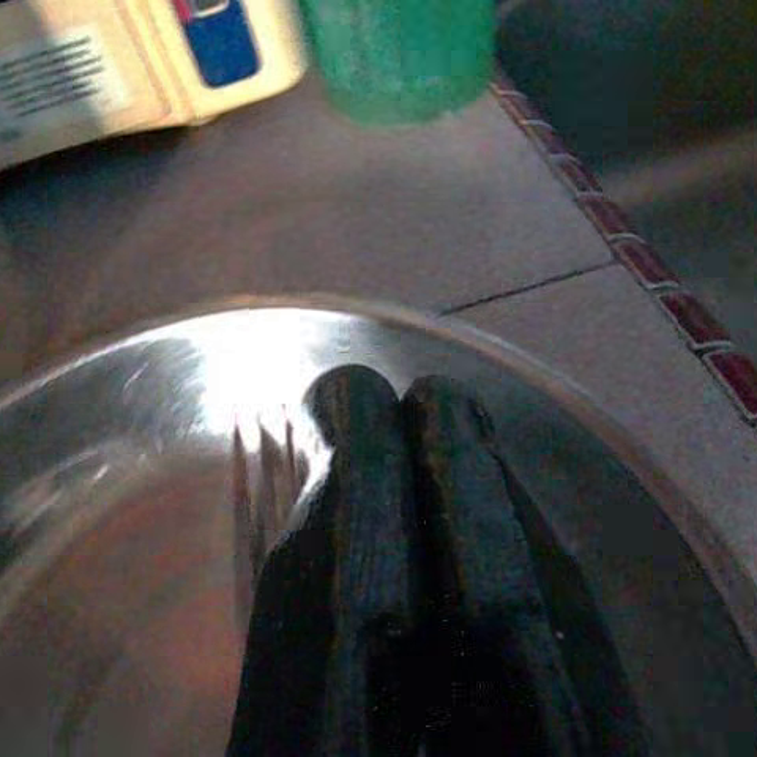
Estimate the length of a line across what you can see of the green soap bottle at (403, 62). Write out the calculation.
Physical size ≈ 6.2 cm
Endpoints: (314, 62), (492, 62)
Apparent size = 492 − 314 = 178 px
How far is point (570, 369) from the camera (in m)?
0.153
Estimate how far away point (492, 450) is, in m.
0.078
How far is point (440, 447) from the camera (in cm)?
7.7
